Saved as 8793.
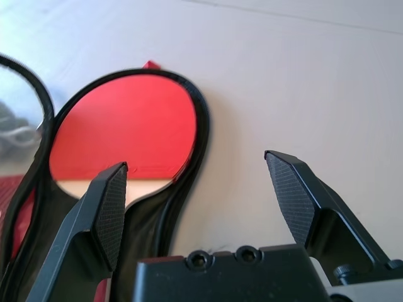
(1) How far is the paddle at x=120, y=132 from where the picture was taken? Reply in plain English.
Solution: The z-distance from the camera to the paddle at x=120, y=132 is 24.9 cm.
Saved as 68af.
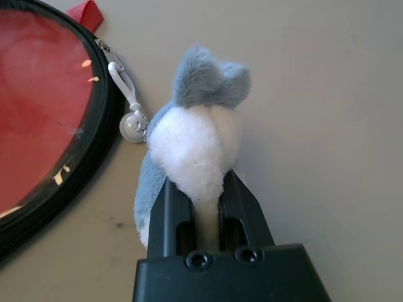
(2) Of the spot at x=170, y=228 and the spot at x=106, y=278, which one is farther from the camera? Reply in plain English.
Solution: Between the spot at x=170, y=228 and the spot at x=106, y=278, the one that lies farther from the camera is the spot at x=106, y=278.
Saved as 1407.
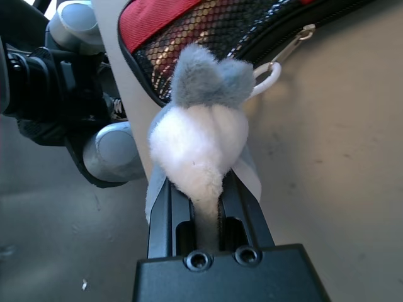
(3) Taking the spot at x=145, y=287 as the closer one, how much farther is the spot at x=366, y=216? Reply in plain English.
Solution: The difference in camera distance, the spot at x=366, y=216 minus the spot at x=145, y=287, is 9.8 cm.
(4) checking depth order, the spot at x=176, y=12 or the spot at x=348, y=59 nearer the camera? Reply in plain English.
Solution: Of the two, the spot at x=176, y=12 and the spot at x=348, y=59, the one nearest the camera is the spot at x=348, y=59.
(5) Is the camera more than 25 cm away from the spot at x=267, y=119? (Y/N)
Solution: N
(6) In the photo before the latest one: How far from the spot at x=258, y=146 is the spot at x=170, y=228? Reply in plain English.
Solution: Measured in 3D, the distance from the spot at x=170, y=228 to the spot at x=258, y=146 is 12.1 cm.
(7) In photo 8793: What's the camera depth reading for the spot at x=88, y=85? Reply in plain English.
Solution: The estimated depth of the spot at x=88, y=85 from the camera is 29.0 cm.
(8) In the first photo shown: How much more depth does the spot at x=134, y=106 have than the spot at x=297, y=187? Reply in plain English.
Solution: With the spot at x=297, y=187 set to zero depth, the spot at x=134, y=106 sits at 16.8 cm.
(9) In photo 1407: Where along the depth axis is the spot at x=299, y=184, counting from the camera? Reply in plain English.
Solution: In camera coordinates, the spot at x=299, y=184 has a depth of 17.5 cm.
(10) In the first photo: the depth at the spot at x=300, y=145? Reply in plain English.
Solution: The spot at x=300, y=145 lies at roughly 23.5 cm from the camera.
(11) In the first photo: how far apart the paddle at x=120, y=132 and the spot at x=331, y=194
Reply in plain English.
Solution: The paddle at x=120, y=132 and the spot at x=331, y=194 are 20.7 cm apart.
